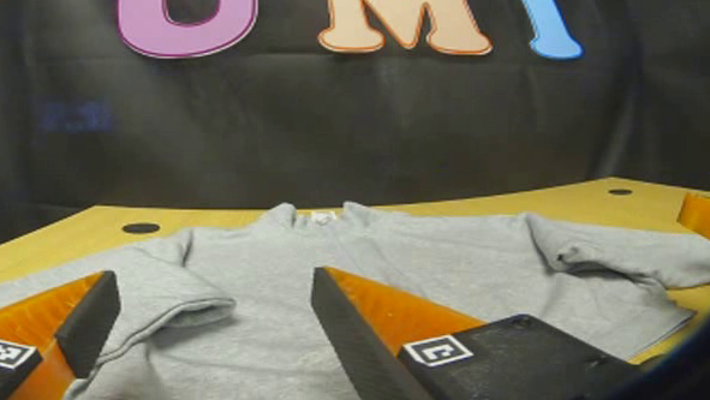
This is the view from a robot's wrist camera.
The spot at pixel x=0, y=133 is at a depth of 470 mm.
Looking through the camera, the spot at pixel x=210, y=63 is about 569 mm away.
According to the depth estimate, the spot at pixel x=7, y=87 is 465 mm from the camera.
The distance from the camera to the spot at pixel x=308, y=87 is 622 mm.
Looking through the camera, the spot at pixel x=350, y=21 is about 613 mm away.
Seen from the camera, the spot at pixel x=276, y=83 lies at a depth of 604 mm.
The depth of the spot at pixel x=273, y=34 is 583 mm.
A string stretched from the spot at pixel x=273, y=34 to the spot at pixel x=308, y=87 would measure 120 mm.
